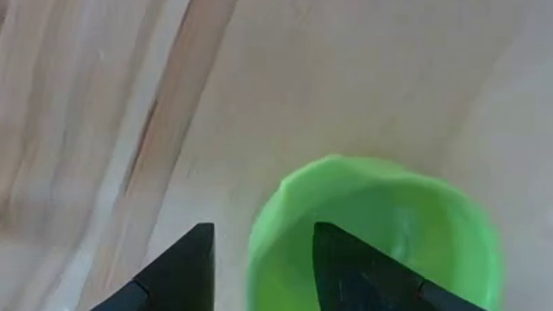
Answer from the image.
The green cup, relative to the gripper: left side or right side? right
After a 0.53 inches push forward along its pointing axis, is the end effector still shy of the green cup? Return a boolean. true
